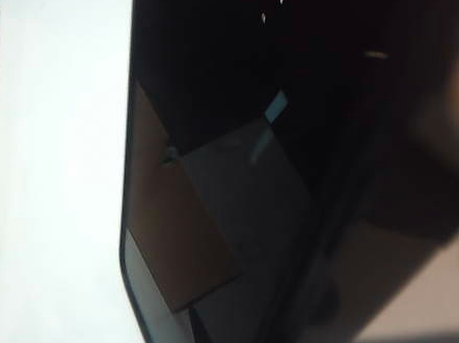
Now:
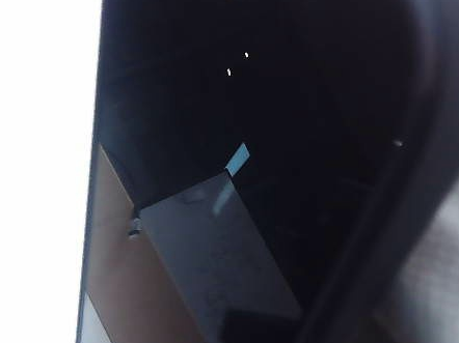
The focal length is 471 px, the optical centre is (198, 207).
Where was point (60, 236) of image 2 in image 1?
[100, 143]
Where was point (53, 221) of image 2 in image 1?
[92, 130]
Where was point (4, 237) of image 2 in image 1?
[45, 155]
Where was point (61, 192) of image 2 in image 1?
[100, 101]
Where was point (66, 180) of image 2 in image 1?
[104, 89]
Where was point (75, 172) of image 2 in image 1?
[112, 79]
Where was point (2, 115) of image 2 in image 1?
[37, 38]
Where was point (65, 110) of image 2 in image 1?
[100, 20]
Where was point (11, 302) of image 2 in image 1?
[56, 212]
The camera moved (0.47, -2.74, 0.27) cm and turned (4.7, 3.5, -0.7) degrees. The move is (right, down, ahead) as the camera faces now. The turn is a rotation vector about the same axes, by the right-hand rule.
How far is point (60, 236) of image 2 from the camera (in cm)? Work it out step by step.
Match in image 1: (100, 143)
Lens distortion: small
With the camera's turn undone = (100, 143) rotated by (-4.7, -3.5, 0.7) degrees = (71, 180)
Shift in y = 180 - 236 = -56 px
Pixels from centre = 180 - 207 = -27 px
Depth = (focal length * move down - pixels from centre * move ahead) / shift = (471 * (-2.74) - (-27) * 0.27) / (-56) = (-1290.54 - (-7.29)) / (-56) = -1283.25 / (-56) = 22.9 cm
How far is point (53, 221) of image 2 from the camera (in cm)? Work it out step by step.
Match in image 1: (92, 130)
Lens distortion: small
With the camera's turn undone = (92, 130) rotated by (-4.7, -3.5, 0.7) degrees = (63, 167)
Shift in y = 167 - 221 = -54 px
Pixels from centre = 167 - 207 = -40 px
Depth = (focal length * move down - pixels from centre * move ahead) / shift = (471 * (-2.74) - (-40) * 0.27) / (-54) = (-1290.54 - (-10.8)) / (-54) = -1279.74 / (-54) = 23.7 cm
